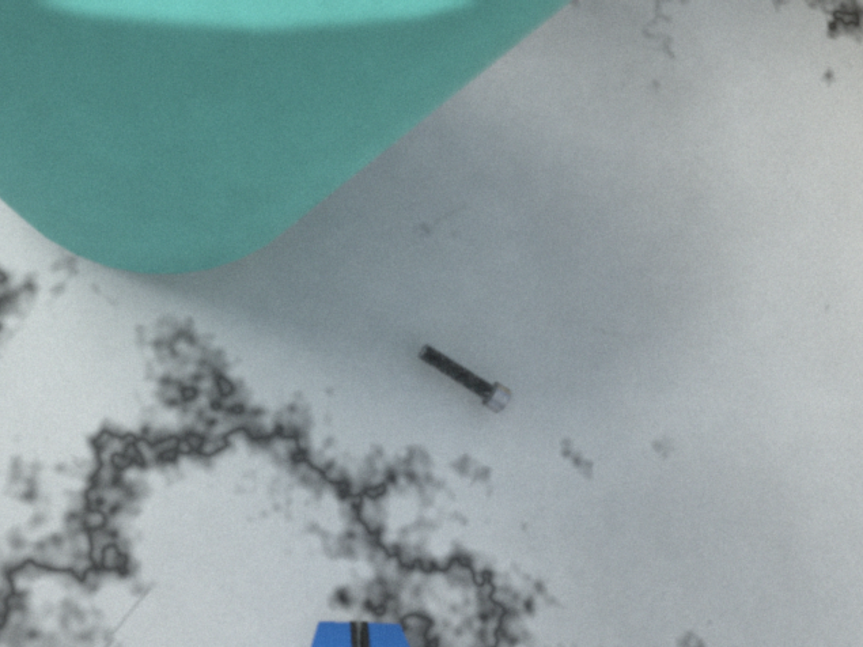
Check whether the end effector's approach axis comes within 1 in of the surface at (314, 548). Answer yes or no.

yes

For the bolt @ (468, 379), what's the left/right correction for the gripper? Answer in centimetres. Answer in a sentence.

Relative to the jaws, the side-to-side position of the bolt @ (468, 379) is 1.9 cm right.

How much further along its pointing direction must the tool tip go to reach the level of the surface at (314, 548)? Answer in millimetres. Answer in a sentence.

The surface at (314, 548) lies ahead of the gripper tips, along the gripper axis, by 7 mm.

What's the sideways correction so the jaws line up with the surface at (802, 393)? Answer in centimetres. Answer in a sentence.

Relative to the jaws, the side-to-side position of the surface at (802, 393) is 8.4 cm right.

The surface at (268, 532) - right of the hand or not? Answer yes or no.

no

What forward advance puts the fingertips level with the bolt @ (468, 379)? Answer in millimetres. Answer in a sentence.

The approach-axis offset between the TCP and the bolt @ (468, 379) is 22 mm.

